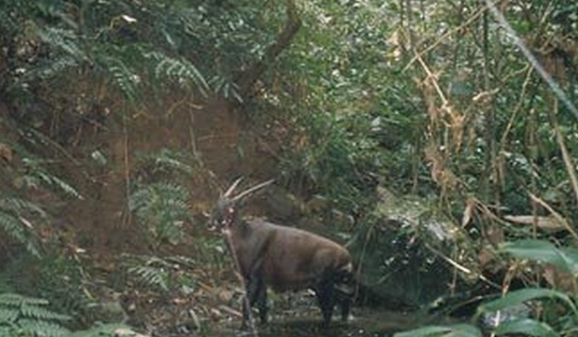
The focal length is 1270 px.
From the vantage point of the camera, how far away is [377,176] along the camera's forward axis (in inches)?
371

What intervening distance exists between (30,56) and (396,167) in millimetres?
3026

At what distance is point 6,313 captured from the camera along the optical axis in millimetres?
4473

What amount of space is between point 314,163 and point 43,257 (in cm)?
391

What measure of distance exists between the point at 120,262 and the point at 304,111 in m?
2.25

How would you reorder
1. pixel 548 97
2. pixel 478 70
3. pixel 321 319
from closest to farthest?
1. pixel 548 97
2. pixel 478 70
3. pixel 321 319

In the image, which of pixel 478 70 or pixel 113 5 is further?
pixel 113 5

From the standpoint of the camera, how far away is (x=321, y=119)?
929cm

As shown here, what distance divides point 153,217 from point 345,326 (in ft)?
5.47

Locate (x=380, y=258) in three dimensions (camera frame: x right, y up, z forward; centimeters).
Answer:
(67, -66, 931)

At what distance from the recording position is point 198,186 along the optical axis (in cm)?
897

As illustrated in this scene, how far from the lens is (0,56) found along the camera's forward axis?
714 cm

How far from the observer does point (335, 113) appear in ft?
30.9

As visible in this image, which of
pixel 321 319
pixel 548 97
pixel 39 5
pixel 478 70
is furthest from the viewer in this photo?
pixel 321 319

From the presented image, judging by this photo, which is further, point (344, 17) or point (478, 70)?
point (344, 17)

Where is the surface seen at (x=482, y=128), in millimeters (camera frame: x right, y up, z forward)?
(808, 169, 5309)

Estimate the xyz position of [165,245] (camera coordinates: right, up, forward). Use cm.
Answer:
(-81, -51, 829)

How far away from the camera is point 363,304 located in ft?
30.3

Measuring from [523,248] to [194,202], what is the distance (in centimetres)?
551

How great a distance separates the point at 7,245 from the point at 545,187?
254cm

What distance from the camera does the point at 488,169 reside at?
4.69 m

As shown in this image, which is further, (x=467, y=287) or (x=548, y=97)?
(x=467, y=287)

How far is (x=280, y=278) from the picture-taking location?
886 cm
